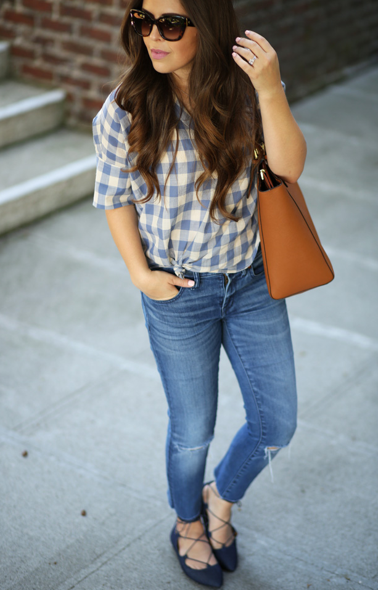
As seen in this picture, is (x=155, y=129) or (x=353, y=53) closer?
(x=155, y=129)

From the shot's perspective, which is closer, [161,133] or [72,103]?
[161,133]

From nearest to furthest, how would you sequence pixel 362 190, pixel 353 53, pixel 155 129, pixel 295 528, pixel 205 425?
pixel 155 129, pixel 205 425, pixel 295 528, pixel 362 190, pixel 353 53

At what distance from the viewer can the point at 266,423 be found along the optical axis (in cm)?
414

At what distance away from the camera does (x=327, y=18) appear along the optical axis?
14.9 metres

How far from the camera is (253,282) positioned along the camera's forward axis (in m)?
4.05

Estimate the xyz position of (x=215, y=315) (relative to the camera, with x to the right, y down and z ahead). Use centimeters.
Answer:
(8, 6, 397)

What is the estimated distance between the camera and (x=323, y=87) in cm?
1562

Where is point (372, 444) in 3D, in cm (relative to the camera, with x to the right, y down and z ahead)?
(82, 67, 586)

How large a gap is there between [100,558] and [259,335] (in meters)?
1.22

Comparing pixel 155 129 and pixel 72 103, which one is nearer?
pixel 155 129

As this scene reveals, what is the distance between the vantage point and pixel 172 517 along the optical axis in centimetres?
515

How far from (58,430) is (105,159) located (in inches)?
100

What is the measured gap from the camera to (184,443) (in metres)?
4.23

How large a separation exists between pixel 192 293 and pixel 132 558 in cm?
130

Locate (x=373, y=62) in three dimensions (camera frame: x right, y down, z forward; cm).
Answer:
(242, -305, 1732)

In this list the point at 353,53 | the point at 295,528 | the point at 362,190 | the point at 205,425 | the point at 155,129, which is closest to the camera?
the point at 155,129

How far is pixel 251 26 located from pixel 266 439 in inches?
358

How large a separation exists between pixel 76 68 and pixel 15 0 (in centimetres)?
82

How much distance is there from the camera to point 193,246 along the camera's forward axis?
3806 millimetres

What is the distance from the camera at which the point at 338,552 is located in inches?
189

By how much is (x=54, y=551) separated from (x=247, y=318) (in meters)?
1.34

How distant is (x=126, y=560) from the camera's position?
15.5ft
